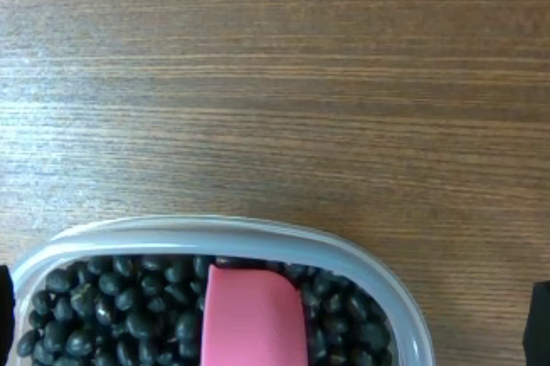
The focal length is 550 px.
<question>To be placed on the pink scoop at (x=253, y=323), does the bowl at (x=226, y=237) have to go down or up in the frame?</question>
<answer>Down.</answer>
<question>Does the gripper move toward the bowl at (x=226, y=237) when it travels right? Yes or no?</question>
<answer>No.</answer>
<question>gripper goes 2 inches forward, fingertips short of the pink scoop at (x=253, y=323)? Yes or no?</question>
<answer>Yes.</answer>
